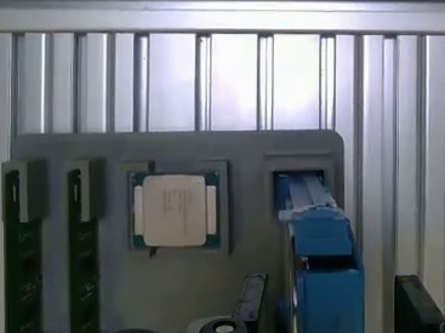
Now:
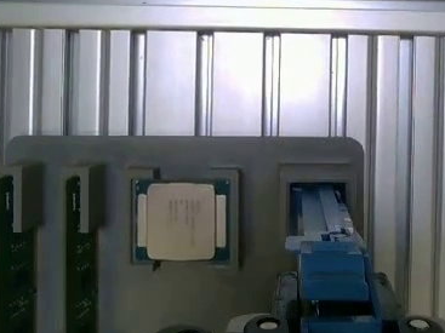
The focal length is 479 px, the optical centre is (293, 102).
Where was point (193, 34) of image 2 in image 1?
[192, 36]
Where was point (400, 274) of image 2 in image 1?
[387, 259]
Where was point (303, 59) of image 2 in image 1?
[295, 58]
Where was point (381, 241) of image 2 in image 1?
[368, 229]
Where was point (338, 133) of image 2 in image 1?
[328, 127]
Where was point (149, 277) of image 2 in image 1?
[146, 262]
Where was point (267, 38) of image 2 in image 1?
[261, 38]
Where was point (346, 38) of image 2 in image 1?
[334, 38]
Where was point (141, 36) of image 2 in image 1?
[144, 39]
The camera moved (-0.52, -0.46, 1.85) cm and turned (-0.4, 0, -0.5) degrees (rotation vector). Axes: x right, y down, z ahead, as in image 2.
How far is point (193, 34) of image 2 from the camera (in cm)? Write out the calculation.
Same point in image 1: (192, 36)
Lens distortion: small
Corrected for the turn = (192, 36) rotated by (0.4, 0, 0.5) degrees = (192, 32)
Disparity in y = 32 - 34 = -2 px, too small to triangulate
Estimated depth ≈ 28.5 cm
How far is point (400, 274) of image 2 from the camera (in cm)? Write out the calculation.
Same point in image 1: (387, 259)
Lens distortion: small
Corrected for the turn = (387, 259) rotated by (0.4, 0, 0.5) degrees = (385, 256)
Disparity in y = 256 - 274 = -18 px
Pixels from centre = 256 - 102 = 154 px
Depth = (focal length * move down - pixels from centre * move ahead) / disparity = (479 * (-0.46) - 154 * 1.85) / (-18) = (-220.34 - 284.9) / (-18) = -505.24 / (-18) = 28.1 cm
